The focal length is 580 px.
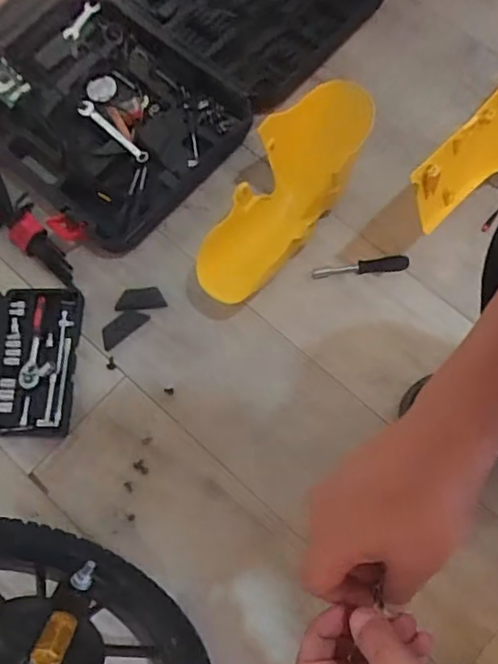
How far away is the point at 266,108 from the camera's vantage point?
99.1 cm

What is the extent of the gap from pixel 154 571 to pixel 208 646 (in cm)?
12.1

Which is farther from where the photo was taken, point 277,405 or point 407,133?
point 407,133

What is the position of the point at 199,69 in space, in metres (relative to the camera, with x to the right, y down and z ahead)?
(-0.076, -0.412, 0.994)

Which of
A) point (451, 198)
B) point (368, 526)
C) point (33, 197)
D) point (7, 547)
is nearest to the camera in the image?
point (368, 526)

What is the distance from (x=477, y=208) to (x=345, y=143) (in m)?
0.222

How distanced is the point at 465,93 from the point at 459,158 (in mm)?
284

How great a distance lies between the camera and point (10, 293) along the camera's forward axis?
2.942 ft

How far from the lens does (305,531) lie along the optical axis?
2.489ft

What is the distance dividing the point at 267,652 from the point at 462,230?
66.5 centimetres

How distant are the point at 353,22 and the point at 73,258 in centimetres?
58.6

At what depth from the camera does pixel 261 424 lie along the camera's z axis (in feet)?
2.660

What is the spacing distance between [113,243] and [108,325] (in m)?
0.124

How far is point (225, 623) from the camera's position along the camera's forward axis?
2.385 feet

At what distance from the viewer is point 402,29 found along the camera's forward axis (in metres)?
1.033

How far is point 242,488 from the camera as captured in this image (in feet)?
2.564

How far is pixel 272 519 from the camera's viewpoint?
76.5 cm

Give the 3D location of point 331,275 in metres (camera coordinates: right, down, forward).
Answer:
(0.126, -0.082, 0.886)

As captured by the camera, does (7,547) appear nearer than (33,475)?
Yes

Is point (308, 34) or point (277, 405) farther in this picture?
point (308, 34)

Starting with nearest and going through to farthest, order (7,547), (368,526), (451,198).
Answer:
(368,526), (7,547), (451,198)

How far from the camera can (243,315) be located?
34.35 inches

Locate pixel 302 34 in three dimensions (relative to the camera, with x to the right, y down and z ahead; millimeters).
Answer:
(90, -473, 1000)
